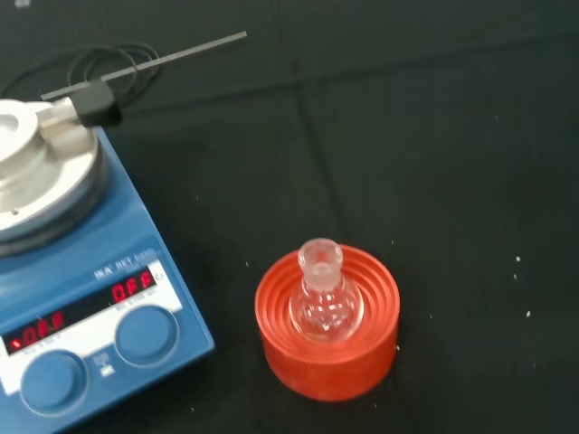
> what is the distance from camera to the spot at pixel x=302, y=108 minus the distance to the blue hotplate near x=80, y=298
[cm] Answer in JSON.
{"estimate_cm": 19.7}
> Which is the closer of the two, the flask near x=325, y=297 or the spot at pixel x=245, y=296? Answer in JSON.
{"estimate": "flask near x=325, y=297"}
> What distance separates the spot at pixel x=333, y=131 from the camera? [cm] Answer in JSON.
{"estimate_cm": 54.6}
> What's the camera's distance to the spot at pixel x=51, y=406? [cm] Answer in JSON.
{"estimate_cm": 34.3}
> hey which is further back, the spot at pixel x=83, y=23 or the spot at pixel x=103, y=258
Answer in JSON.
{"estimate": "spot at pixel x=83, y=23"}
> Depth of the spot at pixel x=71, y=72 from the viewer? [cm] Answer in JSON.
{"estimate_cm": 65.8}
